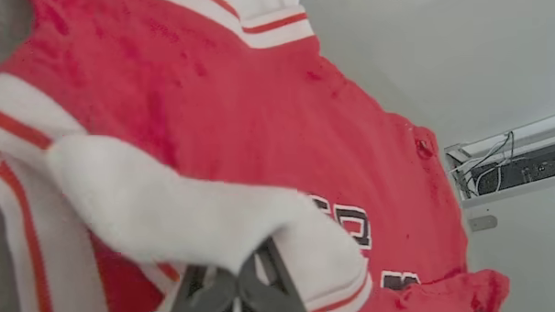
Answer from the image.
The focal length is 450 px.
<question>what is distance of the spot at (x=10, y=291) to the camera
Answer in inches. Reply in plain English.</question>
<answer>Looking through the camera, the spot at (x=10, y=291) is about 4.0 in away.</answer>
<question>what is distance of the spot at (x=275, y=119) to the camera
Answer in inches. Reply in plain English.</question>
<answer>Looking through the camera, the spot at (x=275, y=119) is about 9.0 in away.</answer>
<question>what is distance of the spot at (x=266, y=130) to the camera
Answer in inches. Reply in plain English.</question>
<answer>Looking through the camera, the spot at (x=266, y=130) is about 8.6 in away.</answer>
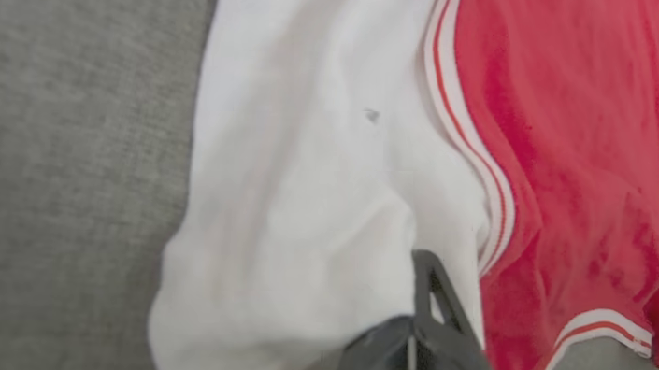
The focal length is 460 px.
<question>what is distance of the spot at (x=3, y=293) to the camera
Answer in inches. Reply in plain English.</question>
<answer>Looking through the camera, the spot at (x=3, y=293) is about 3.4 in away.</answer>
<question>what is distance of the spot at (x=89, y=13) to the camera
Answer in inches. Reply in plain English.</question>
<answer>Looking through the camera, the spot at (x=89, y=13) is about 3.8 in away.</answer>
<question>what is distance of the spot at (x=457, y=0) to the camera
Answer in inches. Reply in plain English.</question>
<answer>Looking through the camera, the spot at (x=457, y=0) is about 5.8 in away.</answer>
